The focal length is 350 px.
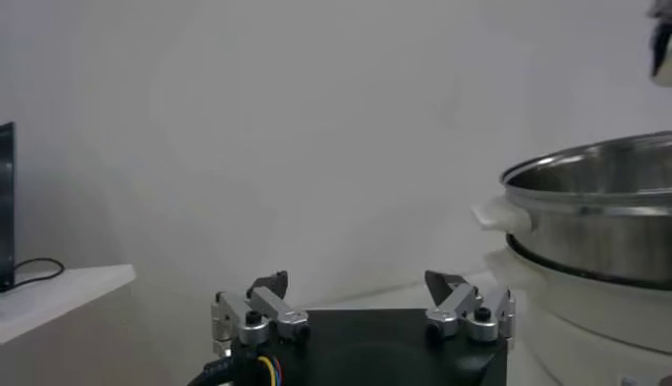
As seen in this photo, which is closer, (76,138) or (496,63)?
(496,63)

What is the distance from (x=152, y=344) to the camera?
2.453 ft

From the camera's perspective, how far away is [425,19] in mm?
591

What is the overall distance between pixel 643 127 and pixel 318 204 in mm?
599

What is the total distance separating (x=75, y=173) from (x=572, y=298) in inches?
33.06

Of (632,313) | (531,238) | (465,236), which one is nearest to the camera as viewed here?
(632,313)

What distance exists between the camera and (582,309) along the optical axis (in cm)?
30.5

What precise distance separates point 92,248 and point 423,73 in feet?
2.441

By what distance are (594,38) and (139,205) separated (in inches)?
35.09

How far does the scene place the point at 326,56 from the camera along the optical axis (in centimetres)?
61.2

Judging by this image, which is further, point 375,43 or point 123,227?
point 123,227

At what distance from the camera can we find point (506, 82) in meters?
0.603

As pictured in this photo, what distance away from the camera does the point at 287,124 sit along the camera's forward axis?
2.098ft

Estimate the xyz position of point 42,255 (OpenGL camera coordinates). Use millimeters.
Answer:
(-625, -125, -719)

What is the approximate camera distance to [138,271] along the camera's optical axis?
71.5cm

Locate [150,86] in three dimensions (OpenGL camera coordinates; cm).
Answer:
(-35.4, 20.6, -64.1)

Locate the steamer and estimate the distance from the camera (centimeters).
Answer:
[609, 224], 26.1 centimeters

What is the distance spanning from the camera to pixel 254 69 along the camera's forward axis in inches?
24.58
